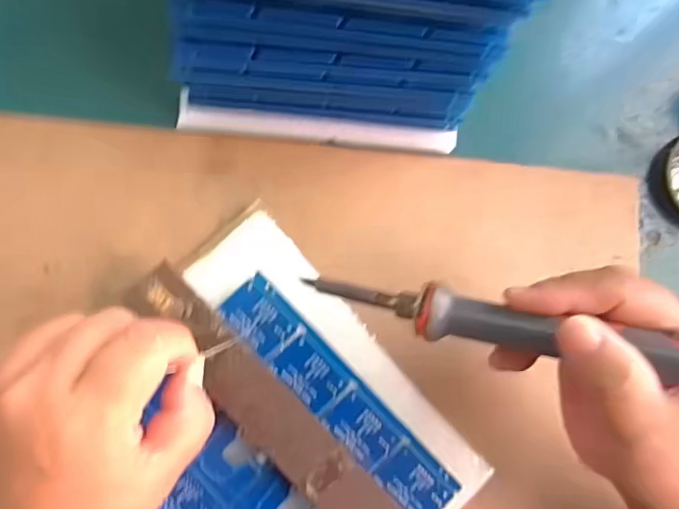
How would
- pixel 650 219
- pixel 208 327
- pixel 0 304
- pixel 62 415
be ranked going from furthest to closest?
pixel 650 219 → pixel 0 304 → pixel 208 327 → pixel 62 415

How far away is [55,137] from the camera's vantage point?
294mm

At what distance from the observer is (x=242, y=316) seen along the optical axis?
26.7cm

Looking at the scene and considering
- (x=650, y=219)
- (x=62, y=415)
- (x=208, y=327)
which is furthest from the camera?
(x=650, y=219)

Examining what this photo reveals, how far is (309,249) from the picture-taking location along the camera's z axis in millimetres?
303

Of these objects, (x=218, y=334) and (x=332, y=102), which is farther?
(x=332, y=102)

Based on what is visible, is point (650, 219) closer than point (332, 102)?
No

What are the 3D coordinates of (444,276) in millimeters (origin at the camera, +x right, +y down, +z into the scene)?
(64, 15, 309)

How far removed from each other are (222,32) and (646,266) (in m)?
0.292

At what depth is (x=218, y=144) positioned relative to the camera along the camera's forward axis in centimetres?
30.8

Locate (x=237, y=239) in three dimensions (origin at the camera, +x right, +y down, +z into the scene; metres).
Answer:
(-0.058, -0.008, 0.281)

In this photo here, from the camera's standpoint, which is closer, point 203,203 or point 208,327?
point 208,327

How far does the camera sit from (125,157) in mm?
300

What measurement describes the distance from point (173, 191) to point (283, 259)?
8.1 cm

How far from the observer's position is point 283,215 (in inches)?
12.02

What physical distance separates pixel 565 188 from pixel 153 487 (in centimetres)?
28.7

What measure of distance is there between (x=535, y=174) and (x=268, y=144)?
16.9 centimetres

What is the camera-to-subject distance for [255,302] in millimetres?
270

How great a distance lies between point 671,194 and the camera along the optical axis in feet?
1.116

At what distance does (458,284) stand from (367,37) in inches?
5.79

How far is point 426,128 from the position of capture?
12.67 inches

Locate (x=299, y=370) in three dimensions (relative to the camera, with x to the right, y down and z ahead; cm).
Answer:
(-2.2, 6.3, 26.6)

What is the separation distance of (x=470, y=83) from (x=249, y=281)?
15.9 centimetres
